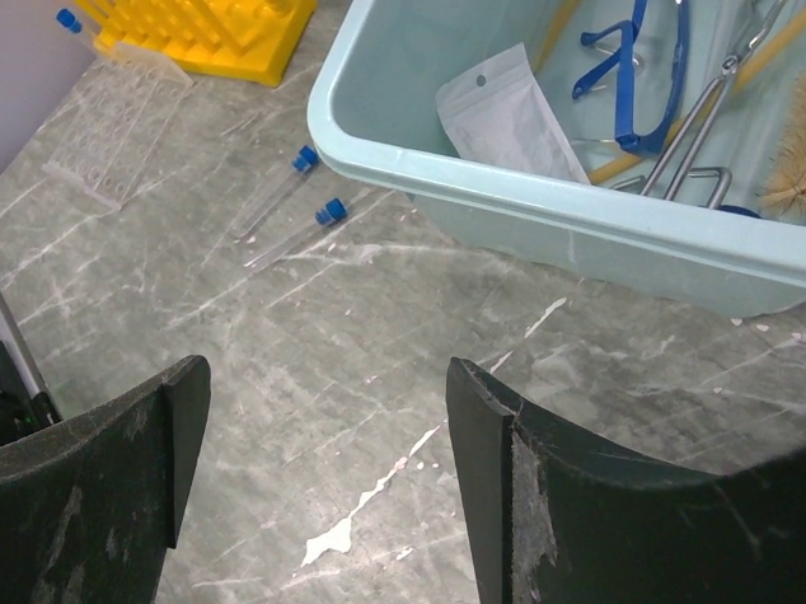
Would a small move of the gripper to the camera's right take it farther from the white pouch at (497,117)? no
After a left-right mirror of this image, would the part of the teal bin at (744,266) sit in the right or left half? left
